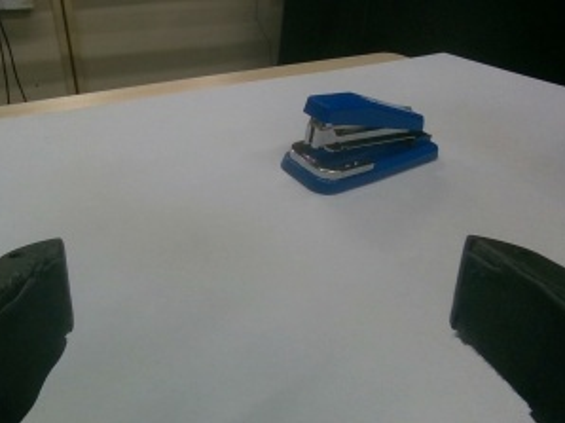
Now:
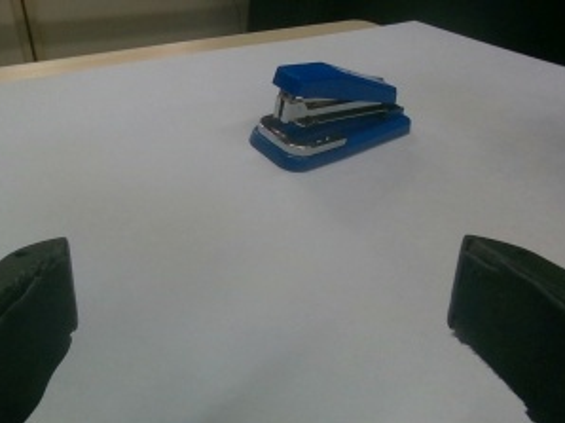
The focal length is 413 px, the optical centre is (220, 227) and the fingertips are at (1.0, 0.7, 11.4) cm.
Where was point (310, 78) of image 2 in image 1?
[339, 107]
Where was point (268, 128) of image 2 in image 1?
[298, 153]
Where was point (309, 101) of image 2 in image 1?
[339, 128]
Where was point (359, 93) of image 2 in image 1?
[387, 121]
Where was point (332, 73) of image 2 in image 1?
[361, 102]
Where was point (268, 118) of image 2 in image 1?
[298, 144]
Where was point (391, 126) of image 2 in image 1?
[419, 152]
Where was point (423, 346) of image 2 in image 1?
[443, 358]
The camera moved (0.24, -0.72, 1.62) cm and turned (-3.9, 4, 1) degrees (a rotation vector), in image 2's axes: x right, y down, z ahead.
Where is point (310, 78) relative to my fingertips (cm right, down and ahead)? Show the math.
Same point in image 1: (339, 107)
Lens distortion: small
Without the rotation = (339, 107) rotated by (3.9, -4, -1) degrees = (308, 76)
Disparity in x = 308 - 310 = -2 px, too small to triangulate
Depth: about 26.0 cm
Right of the camera = (x - centre x) * depth / focal length = (310 - 220) * 26.0 / 413 = 5.7 cm
Down from the camera = (y - centre y) * depth / focal length = (78 - 227) * 26.0 / 413 = -9.4 cm
From the fingertips = (right, down, depth) - fingertips = (5.7, -9.4, 26.0) - (1.0, 0.7, 11.4) = (4.7, -10.1, 14.6) cm
Between the fingers? no
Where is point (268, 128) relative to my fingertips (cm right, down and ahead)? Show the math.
Same point in image 1: (298, 153)
Lens distortion: small
Without the rotation = (298, 153) rotated by (3.9, -4, -1) degrees = (268, 123)
Disparity in y = 123 - 128 = -5 px, too small to triangulate
Depth: about 29.2 cm
Right of the camera = (x - centre x) * depth / focal length = (268 - 220) * 29.2 / 413 = 3.4 cm
Down from the camera = (y - centre y) * depth / focal length = (128 - 227) * 29.2 / 413 = -7.0 cm
From the fingertips = (right, down, depth) - fingertips = (3.4, -7.0, 29.2) - (1.0, 0.7, 11.4) = (2.4, -7.7, 17.8) cm
Between the fingers? no
